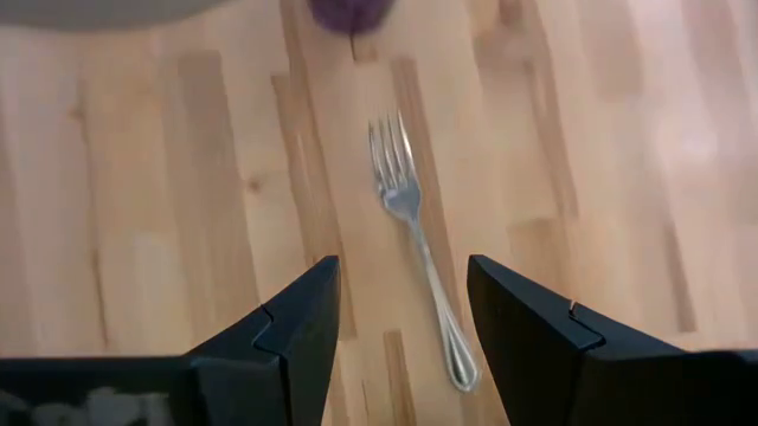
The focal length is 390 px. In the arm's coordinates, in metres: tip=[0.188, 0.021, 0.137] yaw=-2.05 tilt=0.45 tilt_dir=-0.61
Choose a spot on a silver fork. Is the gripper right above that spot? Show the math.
Silver fork: pixel (398, 188)
Going straight down, the gripper lands at: (377, 256)
Error right in the image ≈ 0.014 m
Error up in the image ≈ 0.045 m
Image right, in the arm's axes = (cos(yaw), sin(yaw)) = (cos(-2.05), sin(-2.05)) = (-0.461, -0.887)
Image up, in the arm's axes = (-sin(yaw), cos(yaw)) = (0.887, -0.461)
Move = error right * image right + error up * image up = 0.014 * (-0.461, -0.887) + 0.045 * (0.887, -0.461) = (0.033, -0.033) m
Target = tip + move = (0.188, 0.021) + (0.033, -0.033) = (0.221, -0.012) m
Length of the move = sqrt(0.033^2 + (-0.033)^2) = 0.047 m
Lined up (within 0.02 m)? 0.047 >= 0.02, so no
